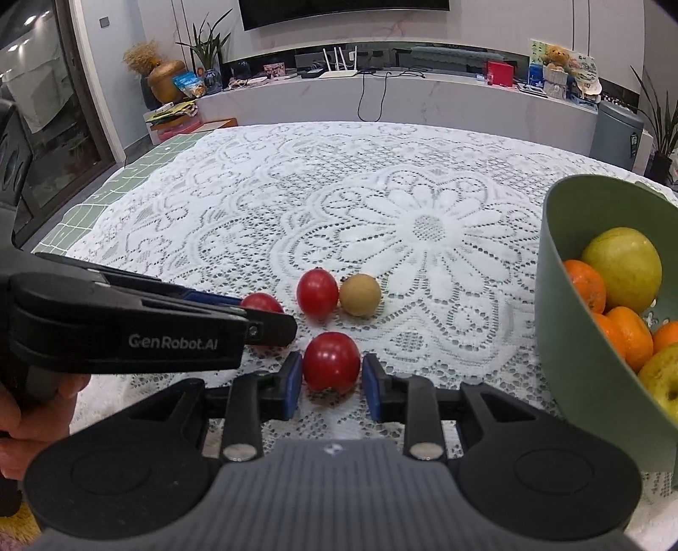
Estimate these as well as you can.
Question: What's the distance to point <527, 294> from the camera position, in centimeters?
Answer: Around 19.5 cm.

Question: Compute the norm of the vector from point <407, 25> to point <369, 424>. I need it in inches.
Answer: Somewhere around 74.5 in.

